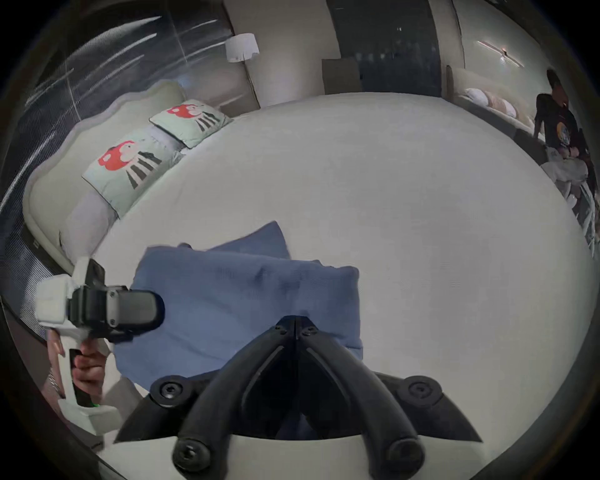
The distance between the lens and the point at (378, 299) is 0.123 meters.
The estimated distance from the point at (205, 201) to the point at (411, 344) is 0.344 meters.
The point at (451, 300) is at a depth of 0.103 meters.
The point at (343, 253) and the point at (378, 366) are 0.097 meters apart.
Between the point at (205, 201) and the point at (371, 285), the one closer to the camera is the point at (371, 285).
